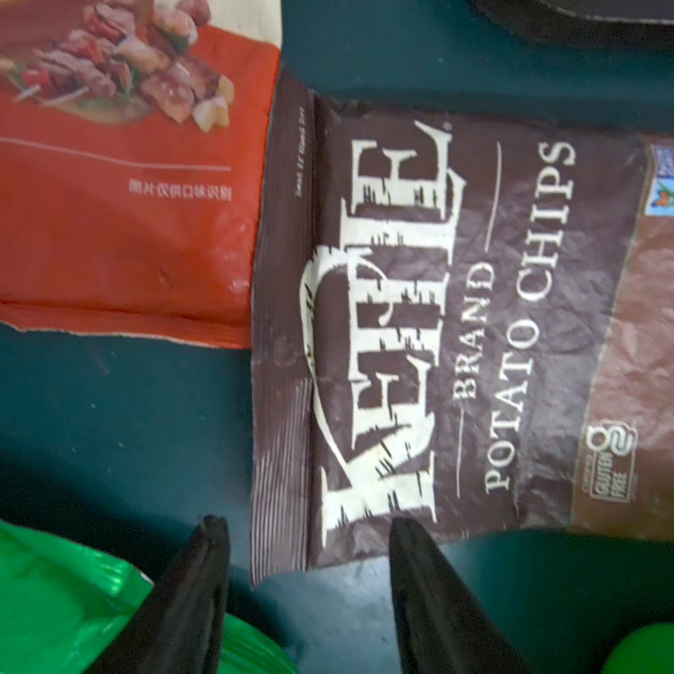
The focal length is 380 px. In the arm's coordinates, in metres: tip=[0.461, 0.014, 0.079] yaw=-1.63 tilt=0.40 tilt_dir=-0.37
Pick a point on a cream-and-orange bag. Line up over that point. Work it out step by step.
Cream-and-orange bag: at (11, 192)
Going straight down, the gripper lands at: (294, 458)
Gap right in the picture ≈ -0.086 m
Gap up in the picture ≈ 0.086 m
Picture right, in the arm's axes = (cos(yaw), sin(yaw)) = (cos(-1.63), sin(-1.63)) = (-0.059, -0.998)
Picture up, in the arm's axes = (-sin(yaw), cos(yaw)) = (0.998, -0.059)
Move = gap right · picture right + gap up · picture up = -0.086 · (-0.059, -0.998) + 0.086 · (0.998, -0.059) = (0.091, 0.081) m
Goal = tip + move = (0.461, 0.014) + (0.091, 0.081) = (0.552, 0.095) m
Length of the move = √(0.091² + 0.081²) = 0.122 m
Lined up to begin with (within 0.02 m)? 0.122 ≥ 0.02, so no
